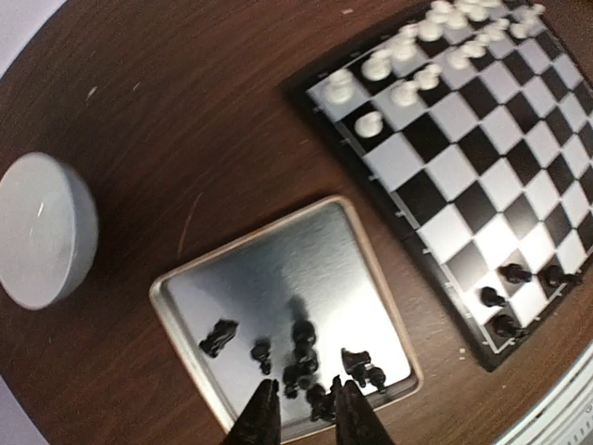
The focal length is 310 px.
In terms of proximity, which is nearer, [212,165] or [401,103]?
[401,103]

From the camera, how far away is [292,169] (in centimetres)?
23.0

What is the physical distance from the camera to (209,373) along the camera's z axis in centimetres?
23.4

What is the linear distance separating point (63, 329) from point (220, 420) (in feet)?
0.600

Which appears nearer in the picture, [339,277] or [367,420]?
[367,420]

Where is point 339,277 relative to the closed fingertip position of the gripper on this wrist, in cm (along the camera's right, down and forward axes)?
(2.4, -1.9, 13.6)

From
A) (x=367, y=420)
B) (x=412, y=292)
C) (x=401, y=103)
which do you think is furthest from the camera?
(x=412, y=292)

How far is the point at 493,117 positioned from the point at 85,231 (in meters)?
0.322

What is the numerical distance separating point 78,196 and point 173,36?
16.7 cm

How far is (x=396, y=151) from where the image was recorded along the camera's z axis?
21.2 cm

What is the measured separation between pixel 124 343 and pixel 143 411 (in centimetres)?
7.1

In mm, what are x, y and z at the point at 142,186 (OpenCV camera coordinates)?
(-136, -37, 235)

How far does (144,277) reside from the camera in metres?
0.236

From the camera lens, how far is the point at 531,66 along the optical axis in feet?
0.675

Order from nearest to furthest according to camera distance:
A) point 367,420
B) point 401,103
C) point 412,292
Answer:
point 367,420 → point 401,103 → point 412,292

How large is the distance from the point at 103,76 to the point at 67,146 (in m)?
0.077

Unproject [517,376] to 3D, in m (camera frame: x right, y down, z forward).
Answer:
(0.201, 0.137, 0.227)

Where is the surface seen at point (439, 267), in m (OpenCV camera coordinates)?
(0.098, 0.026, 0.212)

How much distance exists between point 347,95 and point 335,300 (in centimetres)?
14.9

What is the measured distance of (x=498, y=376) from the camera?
22.7cm

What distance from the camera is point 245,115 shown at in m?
0.231

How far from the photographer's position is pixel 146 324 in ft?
0.776

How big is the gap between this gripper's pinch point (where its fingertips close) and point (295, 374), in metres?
0.143

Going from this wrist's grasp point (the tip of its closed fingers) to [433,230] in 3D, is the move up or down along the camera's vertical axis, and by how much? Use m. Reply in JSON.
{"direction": "up", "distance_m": 0.054}

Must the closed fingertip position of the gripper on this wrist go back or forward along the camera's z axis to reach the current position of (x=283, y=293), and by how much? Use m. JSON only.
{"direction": "forward", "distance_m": 0.138}

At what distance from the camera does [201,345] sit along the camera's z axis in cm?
22.0

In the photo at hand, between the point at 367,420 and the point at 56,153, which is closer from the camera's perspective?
the point at 367,420
